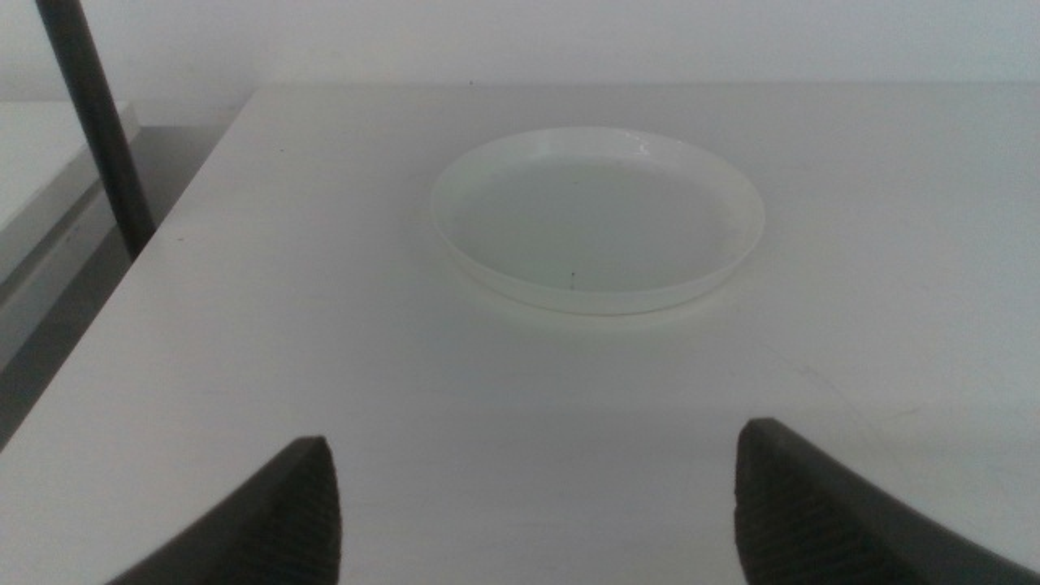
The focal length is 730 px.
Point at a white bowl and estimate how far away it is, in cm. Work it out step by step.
Pixel: (600, 218)
Edge pixels: (433, 221), (764, 221)
Size in the image = 764 - 433 = 331 px
Real size ~ 17.8 cm
Depth = focal length * real size / size in the image = 730 * 17.8 / 331 = 39.3 cm
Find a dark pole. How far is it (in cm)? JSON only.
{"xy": [98, 121], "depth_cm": 37.6}
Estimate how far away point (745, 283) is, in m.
0.37
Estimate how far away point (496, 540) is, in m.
0.25
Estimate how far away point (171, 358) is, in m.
0.33
